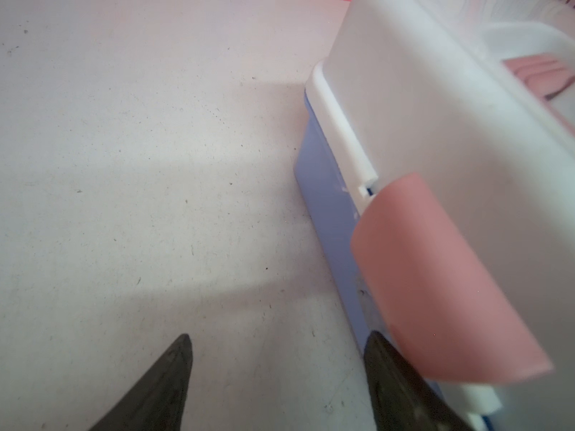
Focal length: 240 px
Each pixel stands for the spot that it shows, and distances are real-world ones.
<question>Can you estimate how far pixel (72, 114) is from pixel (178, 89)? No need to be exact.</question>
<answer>9 cm.</answer>
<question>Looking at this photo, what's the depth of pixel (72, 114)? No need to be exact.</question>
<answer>19 cm.</answer>
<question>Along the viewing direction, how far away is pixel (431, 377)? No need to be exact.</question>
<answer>7 cm.</answer>
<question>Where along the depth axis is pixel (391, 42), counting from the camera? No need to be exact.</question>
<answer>10 cm.</answer>
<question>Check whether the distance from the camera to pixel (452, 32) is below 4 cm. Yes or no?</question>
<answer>No.</answer>
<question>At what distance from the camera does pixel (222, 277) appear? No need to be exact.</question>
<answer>15 cm.</answer>
